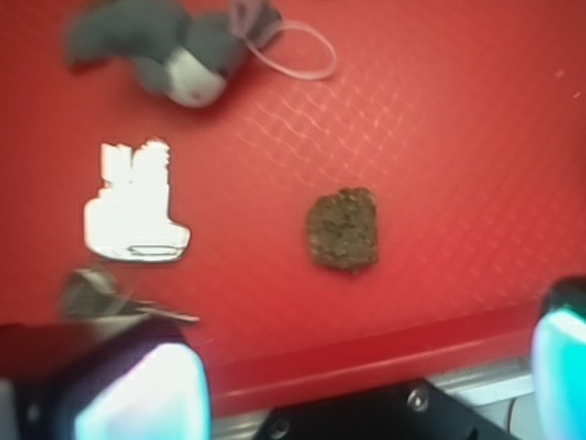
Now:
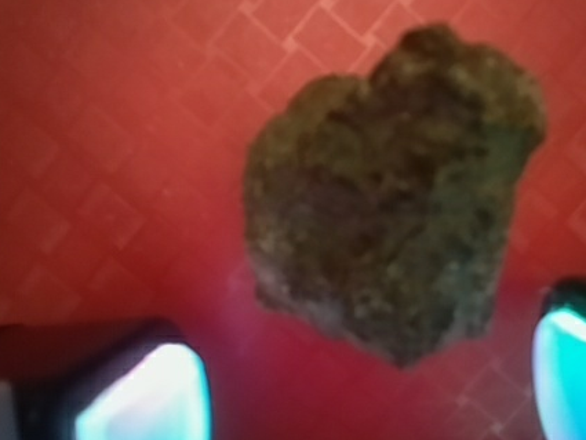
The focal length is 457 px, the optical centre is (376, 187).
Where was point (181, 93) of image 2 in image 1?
[275, 203]
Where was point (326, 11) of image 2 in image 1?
[320, 172]
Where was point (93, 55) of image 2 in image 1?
[245, 194]
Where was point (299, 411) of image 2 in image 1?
[325, 310]
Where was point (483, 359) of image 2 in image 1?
[388, 284]
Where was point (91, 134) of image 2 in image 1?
[246, 220]
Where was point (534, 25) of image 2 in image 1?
[390, 166]
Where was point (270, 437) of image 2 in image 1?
[316, 321]
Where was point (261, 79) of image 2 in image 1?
[301, 196]
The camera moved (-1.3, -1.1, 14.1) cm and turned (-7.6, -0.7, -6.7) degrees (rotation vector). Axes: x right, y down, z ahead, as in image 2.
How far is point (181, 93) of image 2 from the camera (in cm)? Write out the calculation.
Match in image 1: (275, 203)
Lens distortion: small
Corrected for the turn = (275, 203) rotated by (7.6, 0.7, 6.7) degrees = (283, 131)
Parallax in x = 283 − 181 = 102 px
Pixels from centre = 283 − 376 = -93 px
Depth = (focal length × move right − pixels from centre × move ahead) / parallax = (457 × (-1.3) − (-93) × 14.1) / 102 = (-594.1 − (-1311.3)) / 102 = 717.2 / 102 = 7.0 cm
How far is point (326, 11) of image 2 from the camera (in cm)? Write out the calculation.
Match in image 1: (320, 172)
Lens distortion: small
Corrected for the turn = (320, 172) rotated by (7.6, 0.7, 6.7) degrees = (331, 105)
Parallax in y = 105 − 11 = 94 px
Pixels from centre = 105 − 187 = -82 px
Depth = (focal length × move down − pixels from centre × move ahead) / parallax = (457 × (-1.1) − (-82) × 14.1) / 94 = (-502.7 − (-1156.2)) / 94 = 653.5 / 94 = 7.0 cm
